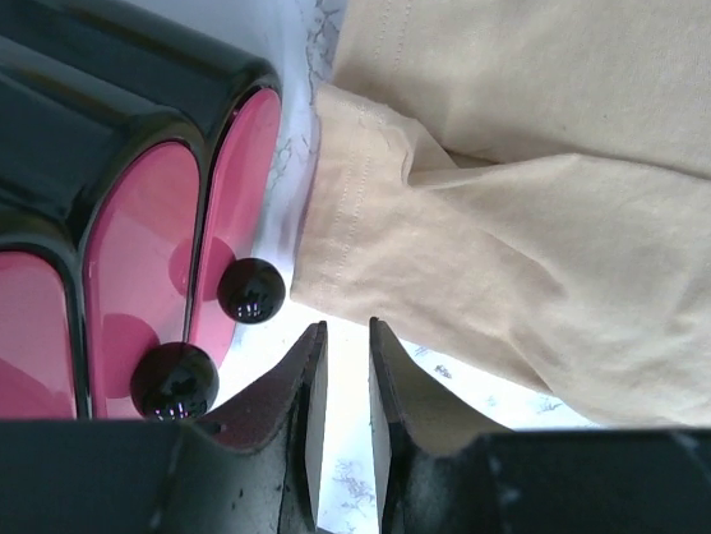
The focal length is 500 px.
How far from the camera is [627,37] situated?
6.44 inches

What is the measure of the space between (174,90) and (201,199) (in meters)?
0.036

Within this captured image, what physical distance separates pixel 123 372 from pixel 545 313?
17.7 cm

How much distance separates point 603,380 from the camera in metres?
0.238

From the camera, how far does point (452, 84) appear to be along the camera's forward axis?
0.187 metres

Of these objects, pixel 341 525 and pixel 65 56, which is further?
pixel 341 525

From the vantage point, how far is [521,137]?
19.0 cm

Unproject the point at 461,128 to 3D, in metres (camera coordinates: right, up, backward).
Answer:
(0.041, 0.053, -0.193)

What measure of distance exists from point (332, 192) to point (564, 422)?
17.0 cm

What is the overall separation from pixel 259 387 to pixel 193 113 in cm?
10.0

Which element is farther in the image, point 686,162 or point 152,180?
point 686,162

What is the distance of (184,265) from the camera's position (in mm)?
176

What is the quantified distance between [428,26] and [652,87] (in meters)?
0.080

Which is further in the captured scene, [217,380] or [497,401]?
[497,401]

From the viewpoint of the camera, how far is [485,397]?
10.56 inches

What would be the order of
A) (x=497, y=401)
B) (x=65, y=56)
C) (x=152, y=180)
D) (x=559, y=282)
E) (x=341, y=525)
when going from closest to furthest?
1. (x=152, y=180)
2. (x=65, y=56)
3. (x=559, y=282)
4. (x=497, y=401)
5. (x=341, y=525)

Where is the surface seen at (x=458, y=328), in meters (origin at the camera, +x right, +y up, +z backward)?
(0.051, -0.031, -0.247)

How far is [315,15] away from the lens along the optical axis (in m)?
0.188

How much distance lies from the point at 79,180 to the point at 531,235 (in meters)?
0.165

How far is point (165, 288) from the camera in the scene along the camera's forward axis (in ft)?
0.555

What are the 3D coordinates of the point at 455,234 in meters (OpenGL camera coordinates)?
(0.043, 0.014, -0.217)

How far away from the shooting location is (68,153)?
0.375 ft

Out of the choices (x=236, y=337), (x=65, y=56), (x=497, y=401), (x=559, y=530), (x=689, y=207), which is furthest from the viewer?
(x=236, y=337)
